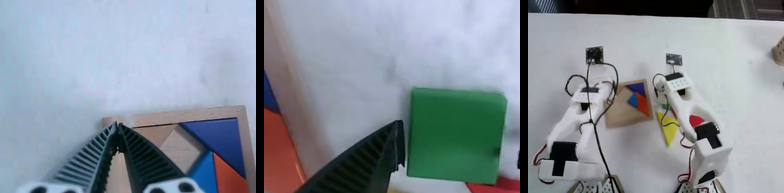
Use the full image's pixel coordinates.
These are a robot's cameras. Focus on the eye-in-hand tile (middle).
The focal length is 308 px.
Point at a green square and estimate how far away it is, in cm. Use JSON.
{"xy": [456, 132], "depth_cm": 11.7}
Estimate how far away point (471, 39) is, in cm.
11.5
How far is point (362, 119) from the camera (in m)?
0.130
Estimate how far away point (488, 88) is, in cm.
12.0
